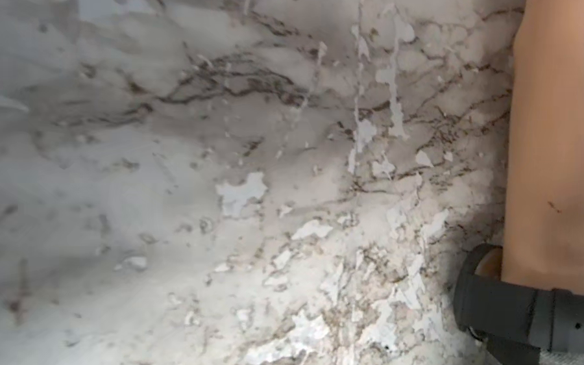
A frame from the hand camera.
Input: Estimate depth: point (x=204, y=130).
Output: 14.6 centimeters
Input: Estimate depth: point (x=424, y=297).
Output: 18.6 centimeters
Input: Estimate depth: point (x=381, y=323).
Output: 18.0 centimeters
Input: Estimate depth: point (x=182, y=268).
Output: 15.0 centimeters
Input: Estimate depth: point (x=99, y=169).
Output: 13.9 centimeters
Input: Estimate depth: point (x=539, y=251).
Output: 15.7 centimeters
